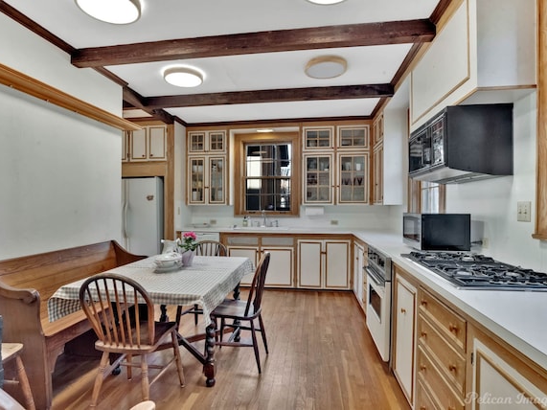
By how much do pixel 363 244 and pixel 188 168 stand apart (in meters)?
2.94

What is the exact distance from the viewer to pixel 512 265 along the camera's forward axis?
166cm

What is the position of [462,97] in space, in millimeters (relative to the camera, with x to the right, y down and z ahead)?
(1045, -598, 1647)

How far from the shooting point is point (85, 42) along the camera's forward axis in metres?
2.34

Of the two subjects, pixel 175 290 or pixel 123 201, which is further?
pixel 123 201

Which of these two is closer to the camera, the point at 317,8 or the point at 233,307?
the point at 317,8

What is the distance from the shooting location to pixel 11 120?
2.03m

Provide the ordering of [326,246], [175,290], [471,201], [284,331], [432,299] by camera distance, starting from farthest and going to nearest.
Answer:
[326,246], [284,331], [471,201], [175,290], [432,299]

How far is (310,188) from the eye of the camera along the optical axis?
445 centimetres

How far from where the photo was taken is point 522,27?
1.52 meters

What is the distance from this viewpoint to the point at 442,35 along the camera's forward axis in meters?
1.92

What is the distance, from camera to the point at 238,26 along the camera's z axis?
2.15 m

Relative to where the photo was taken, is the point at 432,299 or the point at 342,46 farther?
the point at 342,46

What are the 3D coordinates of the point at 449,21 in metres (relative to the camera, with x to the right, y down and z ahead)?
(1.07, -1.12, 1.81)

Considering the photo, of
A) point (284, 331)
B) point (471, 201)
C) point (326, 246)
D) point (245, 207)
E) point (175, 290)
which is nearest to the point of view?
point (175, 290)

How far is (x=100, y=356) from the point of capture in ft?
7.86

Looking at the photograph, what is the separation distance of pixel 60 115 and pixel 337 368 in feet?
10.2

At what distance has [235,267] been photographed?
2422 millimetres

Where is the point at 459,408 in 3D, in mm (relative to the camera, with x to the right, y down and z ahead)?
(733, 805, 1172)

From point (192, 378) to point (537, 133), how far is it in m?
2.58

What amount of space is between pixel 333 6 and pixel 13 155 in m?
2.49

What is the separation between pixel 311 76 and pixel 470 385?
2.63 metres

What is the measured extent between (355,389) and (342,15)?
2.57 m
